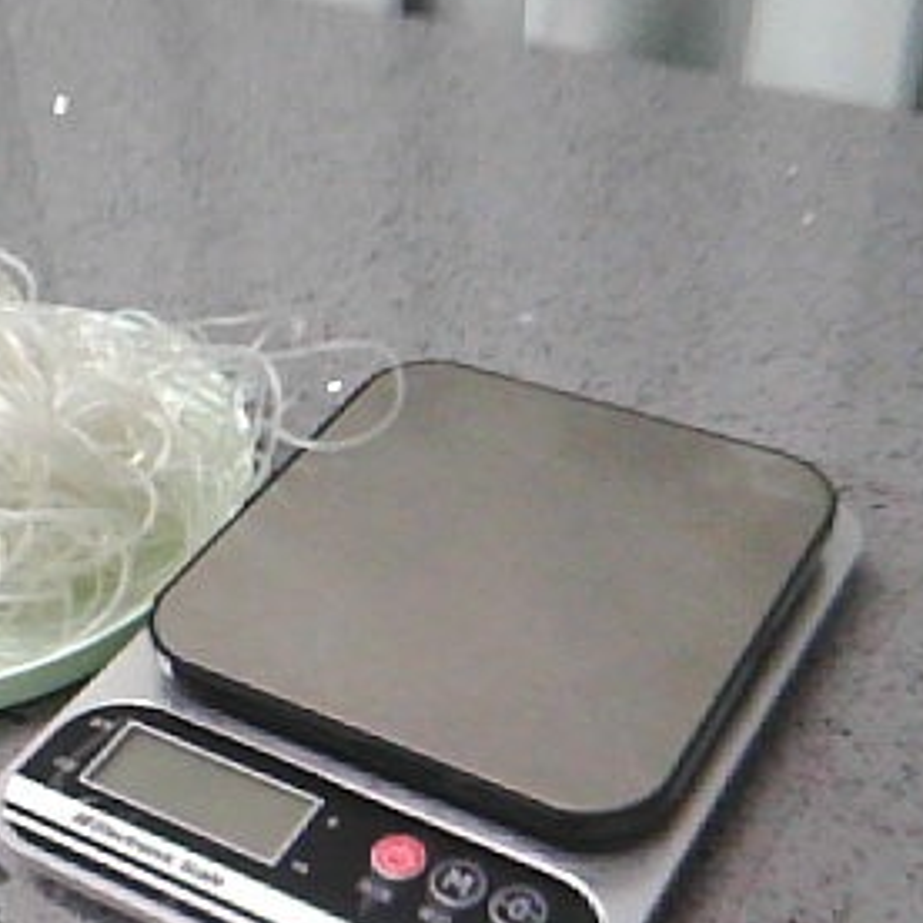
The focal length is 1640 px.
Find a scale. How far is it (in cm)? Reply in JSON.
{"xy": [419, 737], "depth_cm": 36.7}
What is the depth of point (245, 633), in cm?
39.6
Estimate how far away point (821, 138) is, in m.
0.643
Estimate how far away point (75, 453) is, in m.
0.425
